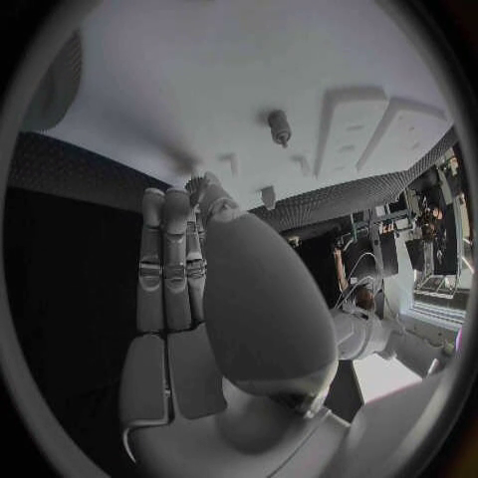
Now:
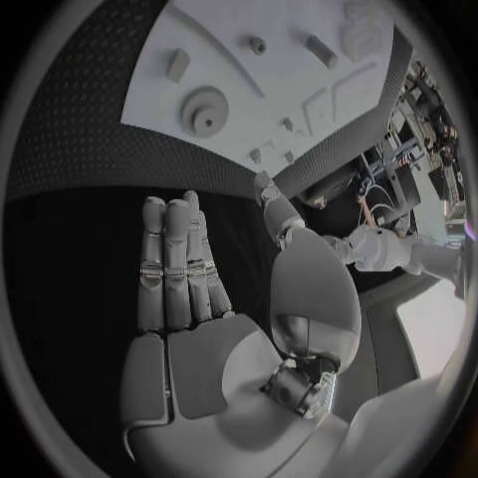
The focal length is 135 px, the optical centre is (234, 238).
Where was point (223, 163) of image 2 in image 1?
[136, 177]
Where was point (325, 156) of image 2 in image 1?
[317, 207]
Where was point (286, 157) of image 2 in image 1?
[262, 194]
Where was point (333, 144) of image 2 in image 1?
[333, 197]
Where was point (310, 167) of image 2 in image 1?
[294, 213]
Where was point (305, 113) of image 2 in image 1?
[323, 122]
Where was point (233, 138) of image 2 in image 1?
[135, 129]
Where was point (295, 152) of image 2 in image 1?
[279, 191]
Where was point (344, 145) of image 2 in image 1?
[344, 201]
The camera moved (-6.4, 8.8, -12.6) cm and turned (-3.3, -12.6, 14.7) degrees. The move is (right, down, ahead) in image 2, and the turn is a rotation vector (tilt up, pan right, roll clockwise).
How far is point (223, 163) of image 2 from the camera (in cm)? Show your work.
Match in image 1: (136, 177)
Lens distortion: too large to triangulate
Depth ≈ 25.9 cm
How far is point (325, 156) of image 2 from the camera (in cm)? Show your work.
Match in image 1: (317, 207)
Lens distortion: too large to triangulate
Depth ≈ 38.5 cm
